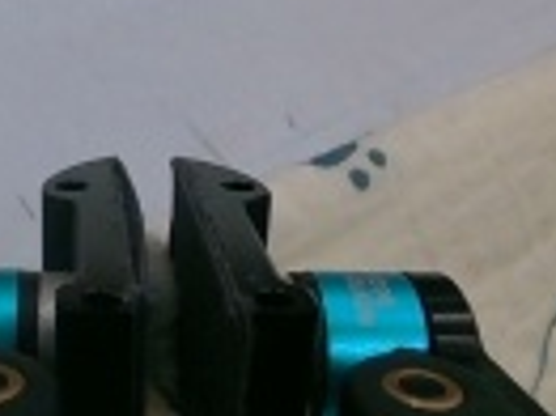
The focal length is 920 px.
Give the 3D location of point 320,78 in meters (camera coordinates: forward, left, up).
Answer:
(0.219, -0.009, 0.030)

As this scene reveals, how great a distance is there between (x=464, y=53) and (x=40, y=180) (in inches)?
4.88

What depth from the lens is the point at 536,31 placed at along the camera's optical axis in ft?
0.88

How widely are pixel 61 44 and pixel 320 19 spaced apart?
0.07 m

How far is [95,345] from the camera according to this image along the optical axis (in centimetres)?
8.0

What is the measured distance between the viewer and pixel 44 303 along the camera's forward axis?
0.08 metres

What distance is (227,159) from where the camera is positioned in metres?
0.19

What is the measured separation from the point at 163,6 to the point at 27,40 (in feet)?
0.12

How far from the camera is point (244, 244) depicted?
91mm

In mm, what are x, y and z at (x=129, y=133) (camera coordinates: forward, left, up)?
(186, 30, 15)

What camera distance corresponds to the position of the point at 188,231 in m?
0.10

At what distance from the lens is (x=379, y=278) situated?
0.293ft

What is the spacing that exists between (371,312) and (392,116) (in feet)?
0.46

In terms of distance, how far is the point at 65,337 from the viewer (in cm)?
7.9

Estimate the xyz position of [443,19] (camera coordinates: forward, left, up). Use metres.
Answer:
(0.252, -0.041, 0.049)

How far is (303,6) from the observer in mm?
231

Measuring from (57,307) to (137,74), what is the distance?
0.12 meters

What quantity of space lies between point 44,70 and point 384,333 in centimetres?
12.2

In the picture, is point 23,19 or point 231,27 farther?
point 231,27
